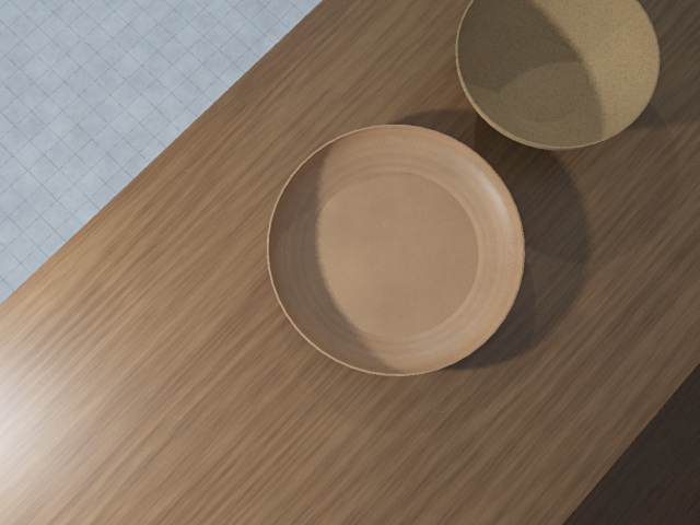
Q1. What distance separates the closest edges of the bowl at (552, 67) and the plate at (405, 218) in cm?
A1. Around 2.8 cm

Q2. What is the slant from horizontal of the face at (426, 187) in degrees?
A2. Around 0 deg

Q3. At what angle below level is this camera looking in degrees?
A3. Around 79 deg

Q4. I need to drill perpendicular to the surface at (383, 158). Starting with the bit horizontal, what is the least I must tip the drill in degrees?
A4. Around 66 deg

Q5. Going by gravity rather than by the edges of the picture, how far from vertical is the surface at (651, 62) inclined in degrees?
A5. Around 17 deg

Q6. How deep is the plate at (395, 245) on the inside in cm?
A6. Around 2.9 cm

